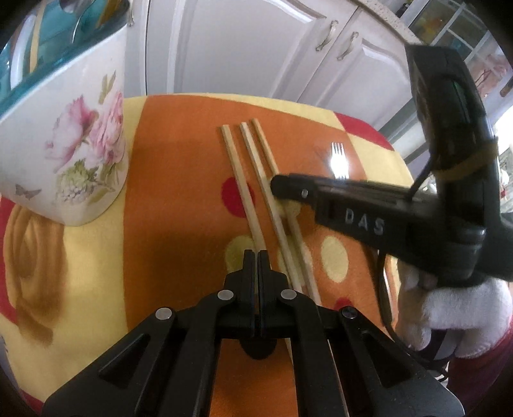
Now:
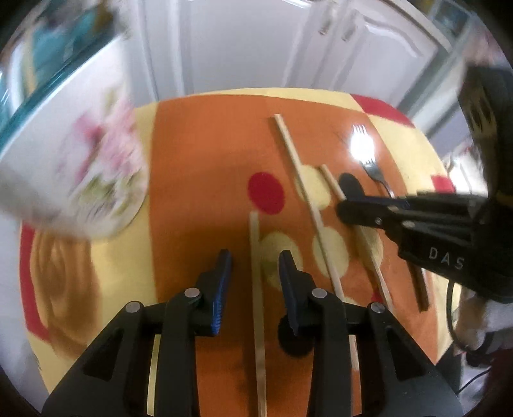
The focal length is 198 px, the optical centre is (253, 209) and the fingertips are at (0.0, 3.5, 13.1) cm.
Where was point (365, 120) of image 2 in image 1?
[345, 138]
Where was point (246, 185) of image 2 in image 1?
[219, 189]
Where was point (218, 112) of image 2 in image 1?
[202, 113]
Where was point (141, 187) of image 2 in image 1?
[119, 177]
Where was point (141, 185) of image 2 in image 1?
[119, 176]
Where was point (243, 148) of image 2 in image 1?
[221, 152]
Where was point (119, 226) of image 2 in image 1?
[94, 213]
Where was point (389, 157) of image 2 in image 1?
[363, 176]
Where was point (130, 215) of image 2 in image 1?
[106, 203]
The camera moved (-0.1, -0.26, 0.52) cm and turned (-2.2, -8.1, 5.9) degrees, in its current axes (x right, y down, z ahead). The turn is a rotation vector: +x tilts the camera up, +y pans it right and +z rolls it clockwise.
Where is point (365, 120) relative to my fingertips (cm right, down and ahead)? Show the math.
Match in image 1: (345, 138)
Lens distortion: too large to triangulate
Estimated depth: about 21.2 cm
Right of the camera: about 14.8 cm
Down from the camera: about -11.9 cm
Offset = (right, down, depth) - fingertips = (14.8, -11.9, 21.2) - (0.0, 3.5, 13.1) = (14.8, -15.4, 8.1) cm
Is that point where the fingertips would close? no
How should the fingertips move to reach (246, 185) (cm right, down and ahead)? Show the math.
Match in image 1: (219, 189)
Lens distortion: small
Corrected for the turn = (219, 189) rotated by (2.2, 8.1, -5.9) degrees = (245, 184)
Disparity in x = 245 - 246 = -1 px, too small to triangulate
Estimated depth: about 15.1 cm
Right of the camera = (x - centre x) * depth / focal length = (246 - 253) * 15.1 / 198 = -0.5 cm
Down from the camera = (y - centre y) * depth / focal length = (185 - 209) * 15.1 / 198 = -1.8 cm
Offset = (right, down, depth) - fingertips = (-0.5, -1.8, 15.1) - (0.0, 3.5, 13.1) = (-0.5, -5.3, 2.0) cm
Is that point where the fingertips would close? no
